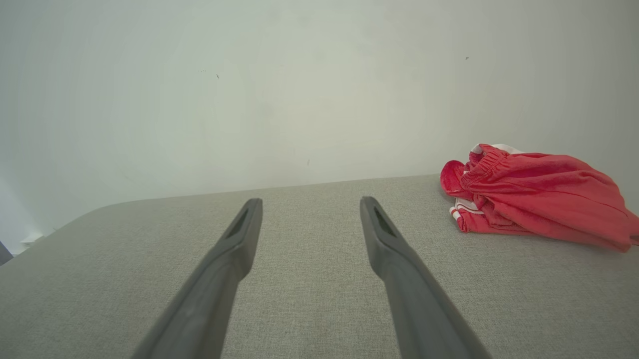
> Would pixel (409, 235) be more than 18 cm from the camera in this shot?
yes
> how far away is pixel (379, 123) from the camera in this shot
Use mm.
607 mm
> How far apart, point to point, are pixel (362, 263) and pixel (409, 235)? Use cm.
7.7 cm
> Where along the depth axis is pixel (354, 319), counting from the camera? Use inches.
8.9 in
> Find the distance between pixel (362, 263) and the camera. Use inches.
11.1 in
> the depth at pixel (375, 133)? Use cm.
61.8 cm
